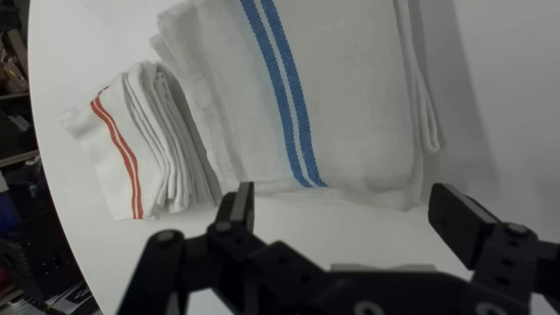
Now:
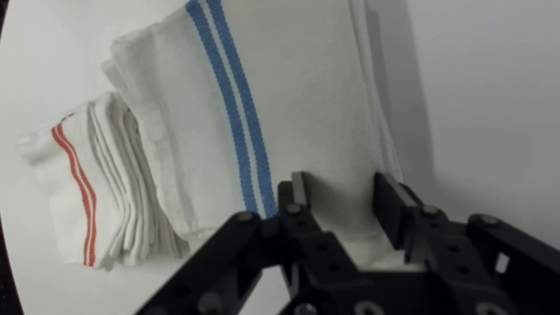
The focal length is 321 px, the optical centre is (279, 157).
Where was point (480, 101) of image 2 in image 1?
[468, 35]
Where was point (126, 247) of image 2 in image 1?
[170, 197]
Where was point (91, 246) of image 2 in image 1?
[138, 201]
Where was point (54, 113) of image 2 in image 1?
[90, 88]
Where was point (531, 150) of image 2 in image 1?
[514, 74]
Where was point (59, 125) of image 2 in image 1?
[97, 98]
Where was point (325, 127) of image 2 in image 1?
[333, 72]
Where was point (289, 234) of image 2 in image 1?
on the gripper
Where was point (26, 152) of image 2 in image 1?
[70, 126]
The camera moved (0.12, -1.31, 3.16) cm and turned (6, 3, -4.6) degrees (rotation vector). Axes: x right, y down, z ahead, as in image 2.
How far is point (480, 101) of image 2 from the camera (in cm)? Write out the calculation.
In image 1: (468, 35)
Lens distortion: small
Corrected for the turn = (468, 35) rotated by (-6, -3, 4.6) degrees = (448, 89)
Parallax in x = 448 - 480 = -32 px
Pixels from centre = 448 - 279 = 169 px
Depth = (focal length · move right - pixels from centre · move ahead) / parallax = (321 · 0.12 - 169 · 3.16) / (-32) = (38.52 - 534.04) / (-32) = -495.52 / (-32) = 15.5 cm
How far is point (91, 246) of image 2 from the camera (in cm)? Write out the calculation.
In image 1: (138, 201)
Lens distortion: small
Corrected for the turn = (138, 201) rotated by (-6, -3, 4.6) degrees = (110, 225)
Parallax in y = 225 - 246 = -21 px
Pixels from centre = 225 - 157 = 68 px
Depth = (focal length · move down - pixels from centre · move ahead) / parallax = (321 · (-1.31) - 68 · 3.16) / (-21) = (-420.51 - 214.88) / (-21) = -635.39 / (-21) = 30.3 cm
